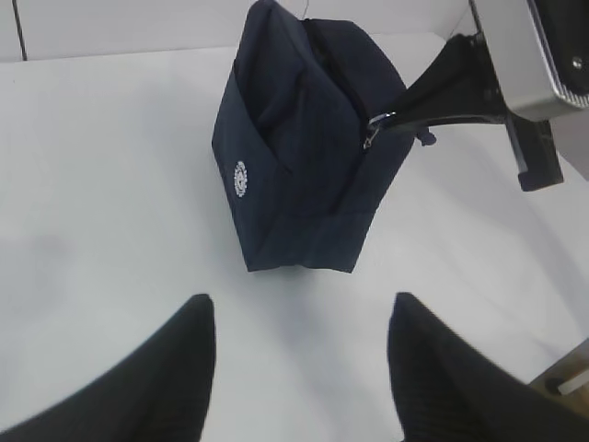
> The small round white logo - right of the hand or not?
nope
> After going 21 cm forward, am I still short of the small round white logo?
yep
